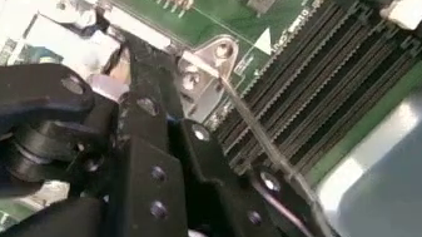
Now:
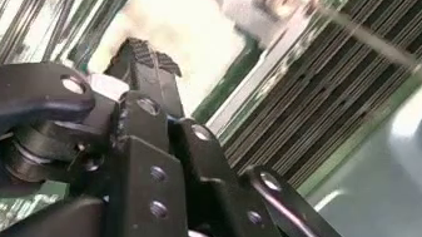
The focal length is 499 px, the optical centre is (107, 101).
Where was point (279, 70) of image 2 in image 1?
hidden
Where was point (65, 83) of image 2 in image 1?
on the gripper
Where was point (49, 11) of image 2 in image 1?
out of view
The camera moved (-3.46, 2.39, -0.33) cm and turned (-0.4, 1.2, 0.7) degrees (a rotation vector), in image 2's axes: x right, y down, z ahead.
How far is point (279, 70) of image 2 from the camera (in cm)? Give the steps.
In image 1: hidden, so can't triangulate
Estimated depth: about 18.0 cm
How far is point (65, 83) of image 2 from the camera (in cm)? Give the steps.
In image 1: it moves with the camera, so can't triangulate
Estimated depth: about 11.2 cm
